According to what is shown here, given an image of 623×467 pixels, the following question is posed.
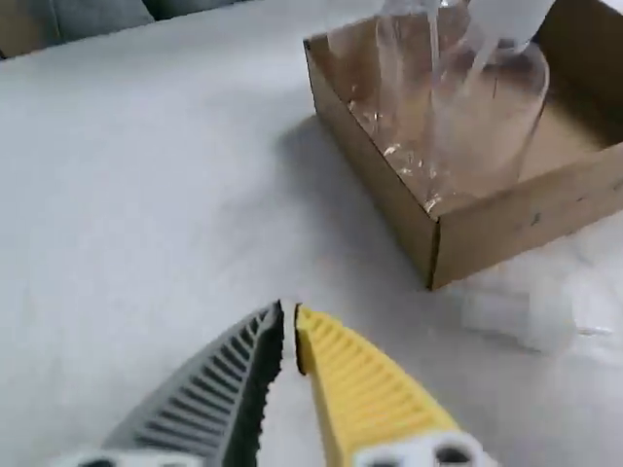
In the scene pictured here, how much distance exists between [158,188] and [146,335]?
0.104 meters

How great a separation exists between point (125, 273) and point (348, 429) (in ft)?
0.631

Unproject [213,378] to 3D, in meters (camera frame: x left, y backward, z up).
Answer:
(0.022, -0.096, -0.032)

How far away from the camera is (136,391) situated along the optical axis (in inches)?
7.84

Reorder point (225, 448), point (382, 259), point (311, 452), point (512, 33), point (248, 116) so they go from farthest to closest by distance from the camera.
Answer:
point (248, 116)
point (382, 259)
point (311, 452)
point (512, 33)
point (225, 448)

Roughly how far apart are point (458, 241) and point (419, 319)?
0.045 meters

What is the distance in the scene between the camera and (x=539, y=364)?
18.6cm

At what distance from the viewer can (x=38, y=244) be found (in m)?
0.263

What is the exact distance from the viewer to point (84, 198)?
283 mm

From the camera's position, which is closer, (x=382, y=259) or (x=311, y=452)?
(x=311, y=452)

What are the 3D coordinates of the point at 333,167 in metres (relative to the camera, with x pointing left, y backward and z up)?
(-0.013, -0.274, 0.042)

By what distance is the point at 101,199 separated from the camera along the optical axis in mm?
281

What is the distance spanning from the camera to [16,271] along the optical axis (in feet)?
0.824

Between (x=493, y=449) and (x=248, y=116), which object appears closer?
(x=493, y=449)

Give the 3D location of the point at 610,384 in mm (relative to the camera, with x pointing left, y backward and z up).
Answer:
(-120, -177, -61)

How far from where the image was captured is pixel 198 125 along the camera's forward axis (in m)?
0.317

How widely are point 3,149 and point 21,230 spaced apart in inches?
3.80

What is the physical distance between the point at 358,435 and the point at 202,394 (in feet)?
0.106

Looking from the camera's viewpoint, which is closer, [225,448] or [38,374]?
[225,448]

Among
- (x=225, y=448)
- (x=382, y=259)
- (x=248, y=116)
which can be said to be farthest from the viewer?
(x=248, y=116)

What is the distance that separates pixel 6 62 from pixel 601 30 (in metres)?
0.482

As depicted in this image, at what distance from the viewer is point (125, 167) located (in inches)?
11.71

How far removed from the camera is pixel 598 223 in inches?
8.83
